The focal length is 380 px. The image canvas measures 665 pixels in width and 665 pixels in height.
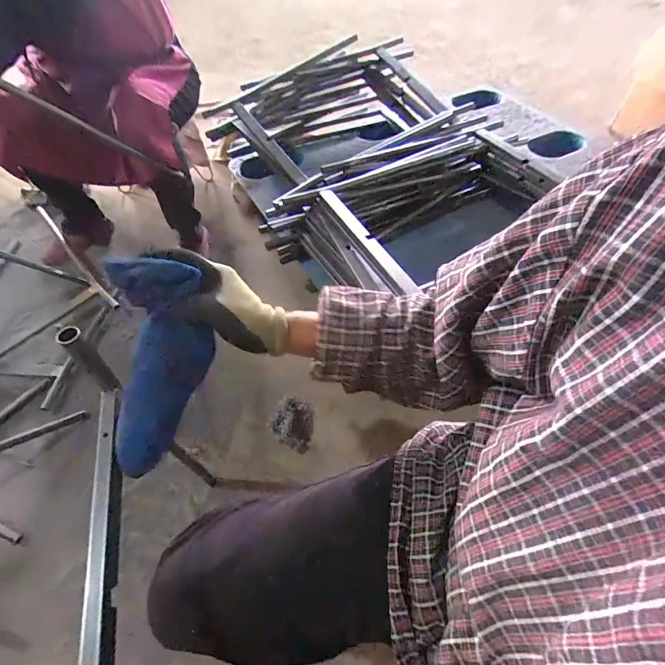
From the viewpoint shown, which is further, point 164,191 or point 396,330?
point 164,191

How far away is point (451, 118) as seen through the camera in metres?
1.09

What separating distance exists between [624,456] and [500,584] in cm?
13.1

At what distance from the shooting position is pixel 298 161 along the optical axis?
1478mm

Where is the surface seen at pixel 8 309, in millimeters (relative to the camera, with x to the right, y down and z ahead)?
(-966, -69, 1128)

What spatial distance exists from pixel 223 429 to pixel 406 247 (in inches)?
27.28

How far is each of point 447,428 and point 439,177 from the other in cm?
81.3

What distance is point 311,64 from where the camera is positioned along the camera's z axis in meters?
1.20

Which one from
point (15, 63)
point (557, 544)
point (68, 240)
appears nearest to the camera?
point (557, 544)

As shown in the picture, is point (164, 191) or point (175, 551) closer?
point (175, 551)

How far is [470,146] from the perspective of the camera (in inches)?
42.86

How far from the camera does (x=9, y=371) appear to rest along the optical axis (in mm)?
1046

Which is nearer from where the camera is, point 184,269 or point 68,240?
point 184,269

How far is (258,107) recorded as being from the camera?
4.320ft

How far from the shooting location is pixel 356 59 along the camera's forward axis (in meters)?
1.28

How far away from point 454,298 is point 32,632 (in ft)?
3.04

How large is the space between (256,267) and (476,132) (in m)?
0.87

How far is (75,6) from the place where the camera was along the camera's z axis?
1.00 meters

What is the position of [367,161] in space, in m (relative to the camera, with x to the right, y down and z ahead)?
(0.093, -0.460, 1.017)

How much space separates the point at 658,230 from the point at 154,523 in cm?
91.0

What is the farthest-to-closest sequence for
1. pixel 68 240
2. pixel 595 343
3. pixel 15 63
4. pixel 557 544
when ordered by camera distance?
pixel 68 240 → pixel 15 63 → pixel 557 544 → pixel 595 343

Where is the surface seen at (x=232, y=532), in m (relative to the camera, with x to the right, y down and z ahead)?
(-0.117, 0.235, 0.446)

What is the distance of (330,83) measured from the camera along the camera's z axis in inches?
51.17
